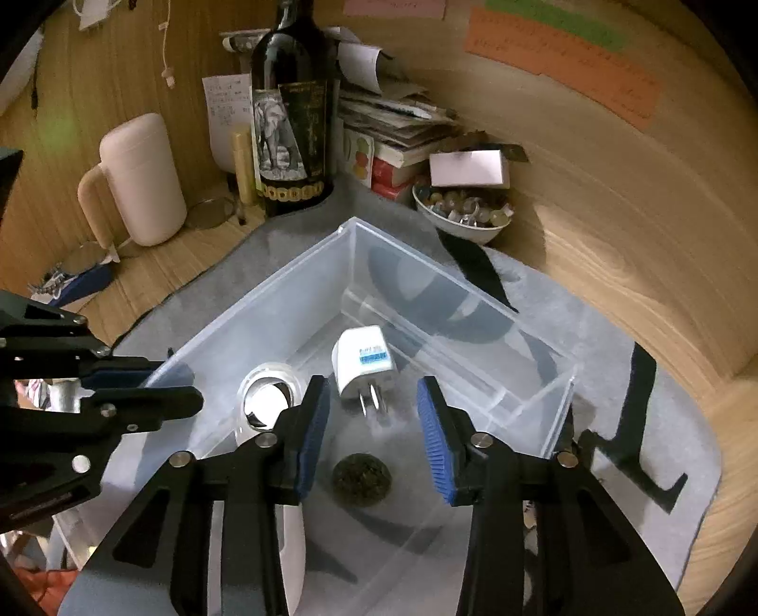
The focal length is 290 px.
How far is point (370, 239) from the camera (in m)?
0.176
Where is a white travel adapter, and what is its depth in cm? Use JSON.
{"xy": [361, 360], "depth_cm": 16.1}
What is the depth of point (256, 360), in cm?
17.0
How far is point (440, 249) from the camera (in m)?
0.265
